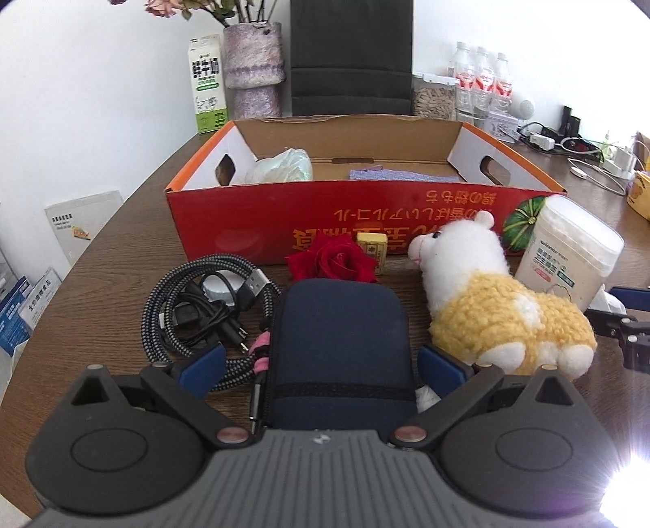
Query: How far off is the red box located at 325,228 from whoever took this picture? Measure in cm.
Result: 21.2
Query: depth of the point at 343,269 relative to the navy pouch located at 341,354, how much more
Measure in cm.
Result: 5.2
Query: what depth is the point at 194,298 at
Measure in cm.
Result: 18.6
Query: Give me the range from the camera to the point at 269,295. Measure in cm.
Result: 17.9
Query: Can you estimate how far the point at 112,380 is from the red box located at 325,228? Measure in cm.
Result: 16.7
